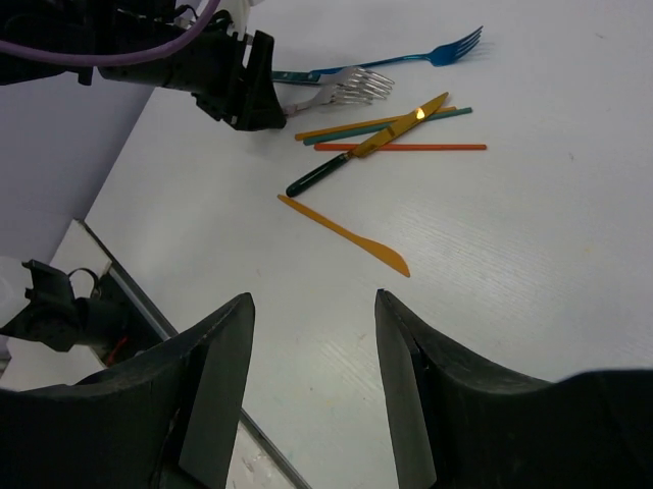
The along-axis distance from the fingertips to the orange knife @ (347, 236) works out to 18.4 cm.
The blue fork @ (408, 59) is positioned to the gripper's right.
Depth-wise, along the approach, the blue fork @ (408, 59) lies in front of the fingers by 33.5 cm.
The left/right gap between the gripper fingers and the dark knife @ (346, 157) measures 2.5 cm to the right.
Laterally, the orange knife @ (347, 236) lies away from the gripper tips by 2.5 cm to the right.
The forward distance from the fingertips along the approach axis to the dark knife @ (346, 157) is 25.9 cm.
